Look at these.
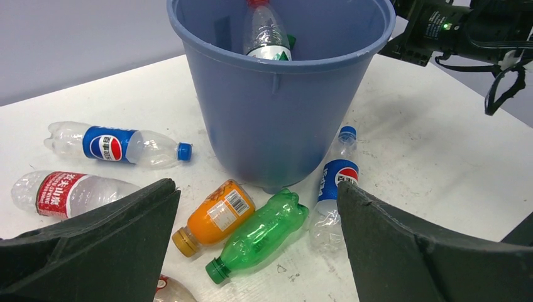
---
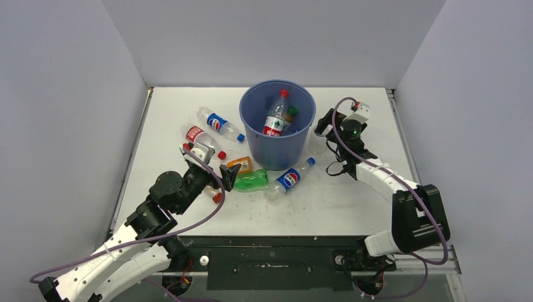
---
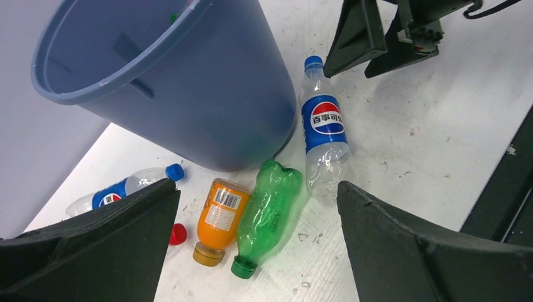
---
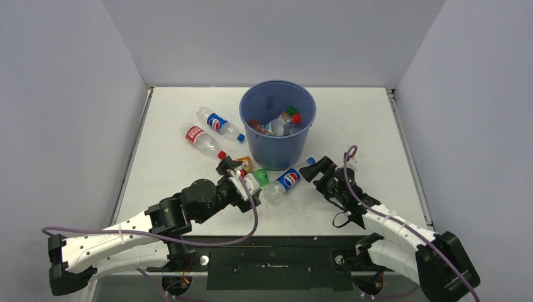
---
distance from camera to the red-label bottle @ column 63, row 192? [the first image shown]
About 38.7 centimeters
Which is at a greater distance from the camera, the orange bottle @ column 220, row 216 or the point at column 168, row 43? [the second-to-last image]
The orange bottle @ column 220, row 216
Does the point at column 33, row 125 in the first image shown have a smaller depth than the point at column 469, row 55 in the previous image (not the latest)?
Nope
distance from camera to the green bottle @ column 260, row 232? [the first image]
About 36.9 centimeters
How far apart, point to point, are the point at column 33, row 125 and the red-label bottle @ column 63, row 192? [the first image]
About 23.7 centimeters
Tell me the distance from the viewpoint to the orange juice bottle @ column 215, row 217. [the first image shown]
About 37.0 centimeters
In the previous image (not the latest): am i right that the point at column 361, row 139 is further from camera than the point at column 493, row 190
Yep
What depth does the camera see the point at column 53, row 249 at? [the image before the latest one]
About 6.4 centimeters
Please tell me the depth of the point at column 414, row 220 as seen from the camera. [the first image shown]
About 8.9 centimeters
